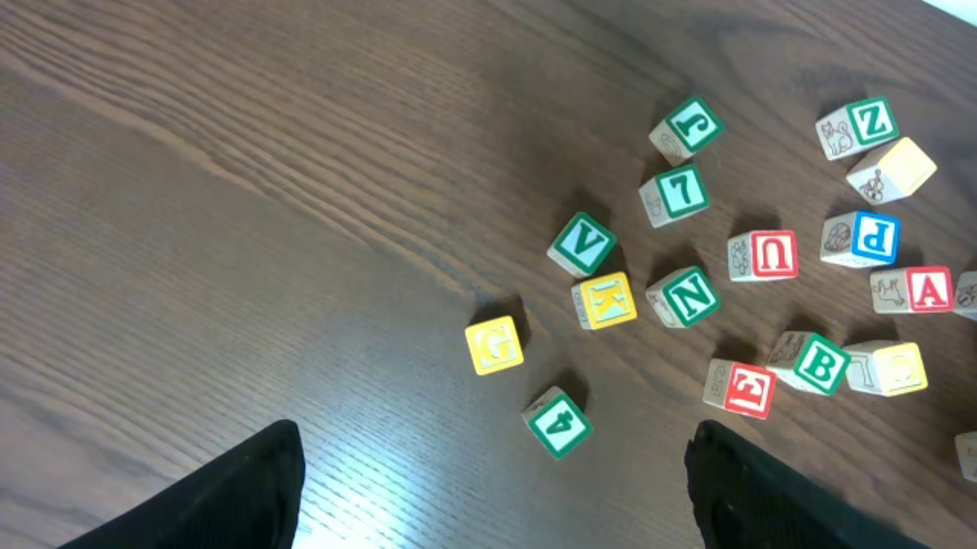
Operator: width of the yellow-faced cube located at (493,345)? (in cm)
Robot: 3.1cm.
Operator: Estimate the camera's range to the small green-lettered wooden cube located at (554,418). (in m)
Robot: 0.301m.
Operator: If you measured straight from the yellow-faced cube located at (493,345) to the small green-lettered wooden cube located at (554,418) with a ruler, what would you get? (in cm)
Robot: 5.8cm.
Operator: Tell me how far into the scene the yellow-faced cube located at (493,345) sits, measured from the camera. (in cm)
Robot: 30.3cm.
